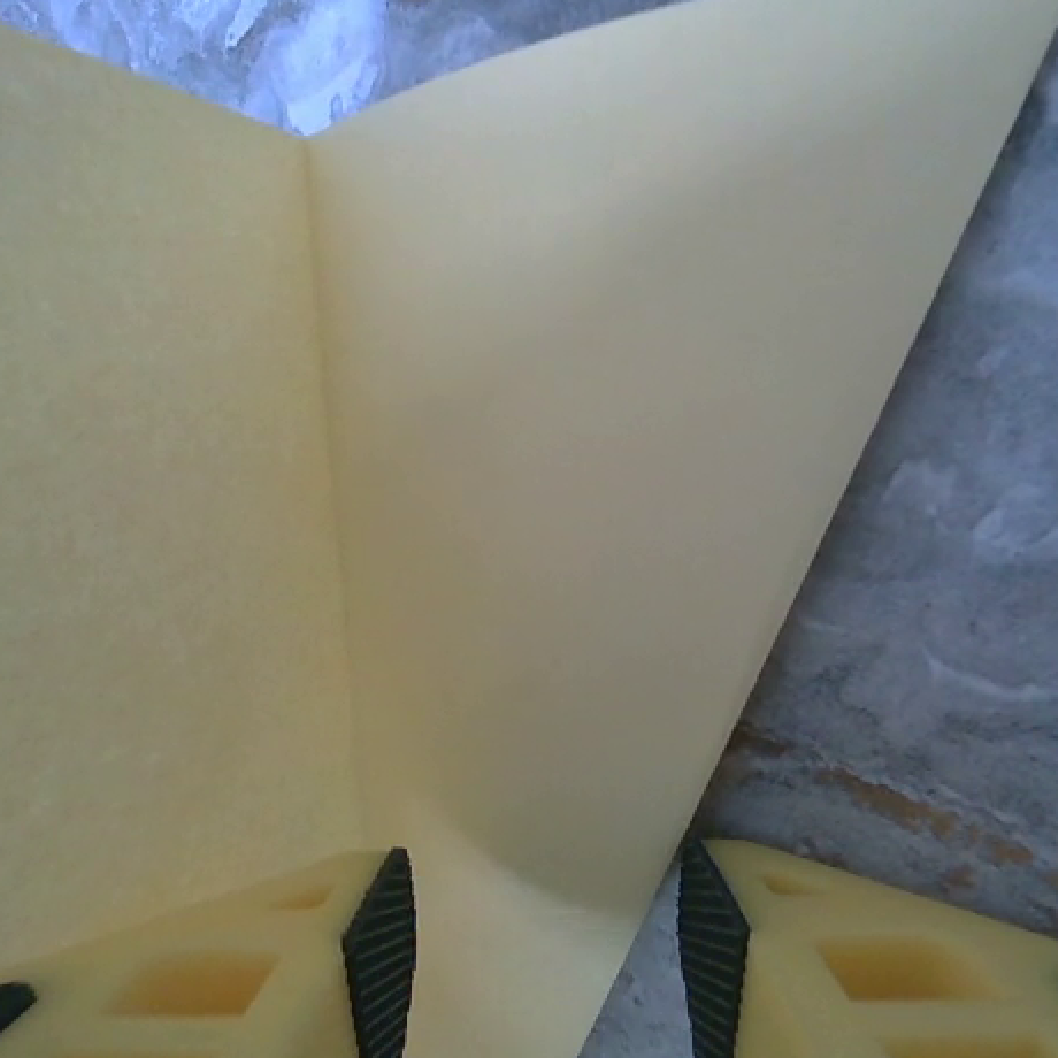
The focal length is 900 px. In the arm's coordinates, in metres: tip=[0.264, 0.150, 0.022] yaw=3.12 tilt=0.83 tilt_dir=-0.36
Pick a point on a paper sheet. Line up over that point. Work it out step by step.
Paper sheet: at (635, 256)
Spot straight below the gripper: (609, 852)
Error right in the picture ≈ 0.008 m
Error up in the picture ≈ 0.062 m
Picture right, in the arm's axes = (cos(yaw), sin(yaw)) = (cos(3.12), sin(3.12)) = (-1.000, 0.022)
Picture up, in the arm's axes = (-sin(yaw), cos(yaw)) = (-0.022, -1.000)
Move = error right × picture right + error up × picture up = 0.008 × (-1.000, 0.022) + 0.062 × (-0.022, -1.000) = (-0.009, -0.062) m
Goal = tip + move = (0.264, 0.150) + (-0.009, -0.062) = (0.255, 0.088) m
Distance to move = √((-0.009)² + (-0.062)²) = 0.063 m
Already lined up (within 0.02 m)? 0.063 ≥ 0.02, so no
